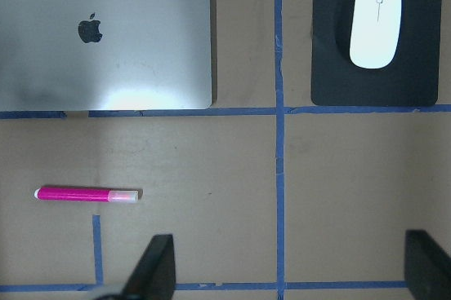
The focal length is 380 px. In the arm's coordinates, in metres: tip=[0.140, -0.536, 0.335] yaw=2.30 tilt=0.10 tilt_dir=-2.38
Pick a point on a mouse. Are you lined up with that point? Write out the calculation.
Mouse: at (376, 21)
Where the gripper would land: (270, 144)
Offset right in the image ≈ 0.133 m
Offset up in the image ≈ 0.153 m
Image right, in the arm's axes = (cos(yaw), sin(yaw)) = (cos(2.30), sin(2.30)) = (-0.666, 0.746)
Image up, in the arm's axes = (-sin(yaw), cos(yaw)) = (-0.746, -0.666)
Move = offset right × image right + offset up × image up = 0.133 × (-0.666, 0.746) + 0.153 × (-0.746, -0.666) = (-0.203, -0.003) m
Goal = tip + move = (0.140, -0.536) + (-0.203, -0.003) = (-0.063, -0.539) m
Length of the move = √((-0.203)² + (-0.003)²) = 0.203 m
Lined up (within 0.02 m)? 0.203 ≥ 0.02, so no
